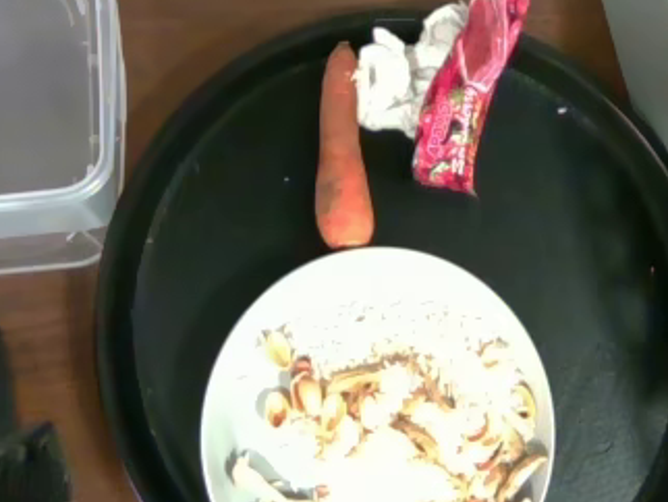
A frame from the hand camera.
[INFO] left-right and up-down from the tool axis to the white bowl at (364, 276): You'd move 1 inch left and 5 inches down.
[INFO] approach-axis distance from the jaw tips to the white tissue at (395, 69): 13 inches.
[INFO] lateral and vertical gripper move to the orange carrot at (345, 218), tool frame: 1 inch to the left; 3 inches down.
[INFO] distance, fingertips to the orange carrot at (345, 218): 11 inches.
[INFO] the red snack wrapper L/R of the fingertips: Right.
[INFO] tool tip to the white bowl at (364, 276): 11 inches.
